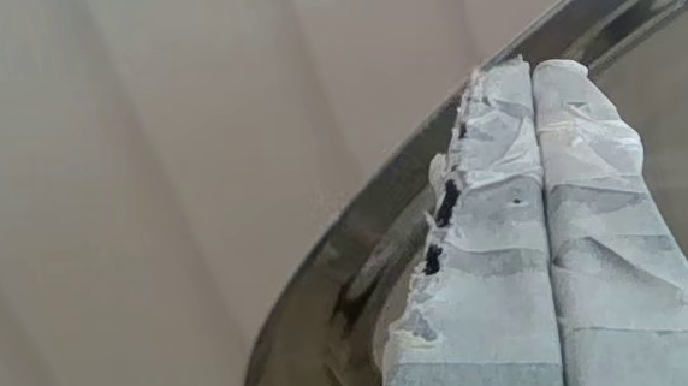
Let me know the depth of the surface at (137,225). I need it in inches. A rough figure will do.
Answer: 13 in
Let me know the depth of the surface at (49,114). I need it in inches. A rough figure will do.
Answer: 13 in
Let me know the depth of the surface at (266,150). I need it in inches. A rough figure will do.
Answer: 14 in
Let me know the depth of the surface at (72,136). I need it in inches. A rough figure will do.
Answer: 13 in
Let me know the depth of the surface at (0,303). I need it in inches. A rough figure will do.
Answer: 13 in
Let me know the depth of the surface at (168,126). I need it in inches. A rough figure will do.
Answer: 13 in
